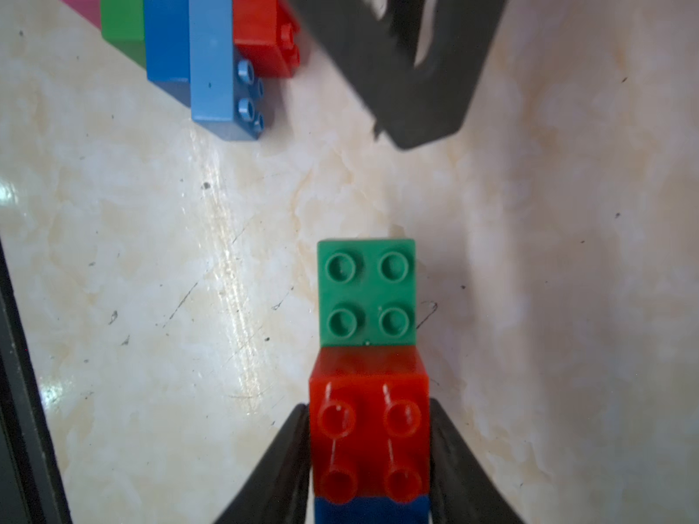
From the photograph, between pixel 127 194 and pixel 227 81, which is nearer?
pixel 227 81

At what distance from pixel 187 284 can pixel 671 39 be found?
31.4 cm

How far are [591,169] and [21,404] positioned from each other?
1.163 feet

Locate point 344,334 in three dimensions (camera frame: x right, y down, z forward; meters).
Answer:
(-0.001, 0.023, 0.101)

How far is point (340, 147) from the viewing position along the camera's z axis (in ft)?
0.55

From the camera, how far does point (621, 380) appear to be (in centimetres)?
17.8

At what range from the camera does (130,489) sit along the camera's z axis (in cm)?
18.6

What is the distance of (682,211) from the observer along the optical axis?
168 millimetres

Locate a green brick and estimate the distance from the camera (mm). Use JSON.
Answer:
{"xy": [365, 296], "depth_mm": 101}

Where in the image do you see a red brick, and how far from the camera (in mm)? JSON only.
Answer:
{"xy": [368, 434], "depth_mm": 85}

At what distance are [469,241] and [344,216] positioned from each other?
0.248 feet

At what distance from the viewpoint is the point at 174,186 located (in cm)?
17.0

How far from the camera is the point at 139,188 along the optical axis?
170mm

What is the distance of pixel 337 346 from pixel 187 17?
0.15 meters

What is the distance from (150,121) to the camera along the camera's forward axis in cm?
16.7

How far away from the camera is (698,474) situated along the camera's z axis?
0.603 feet

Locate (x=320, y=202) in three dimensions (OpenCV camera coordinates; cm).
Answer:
(-1.6, -3.2, 17.0)

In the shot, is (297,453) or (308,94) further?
(308,94)

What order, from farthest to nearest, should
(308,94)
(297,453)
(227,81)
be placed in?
1. (308,94)
2. (227,81)
3. (297,453)
